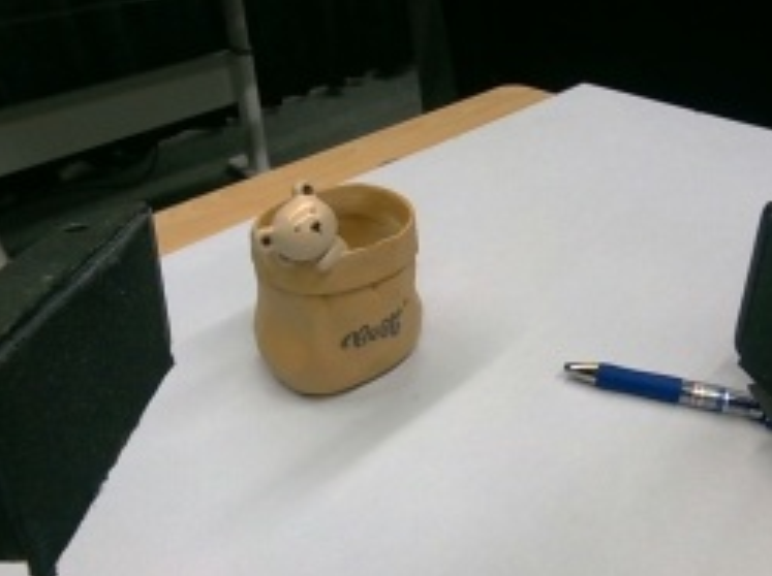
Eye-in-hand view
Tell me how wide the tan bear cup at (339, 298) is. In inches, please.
Around 2.9 inches
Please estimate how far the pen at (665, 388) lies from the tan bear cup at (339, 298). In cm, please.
Around 15.7 centimetres
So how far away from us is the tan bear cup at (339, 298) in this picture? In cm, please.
Around 30.0 centimetres
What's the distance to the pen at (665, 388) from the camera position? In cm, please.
Around 31.4 centimetres
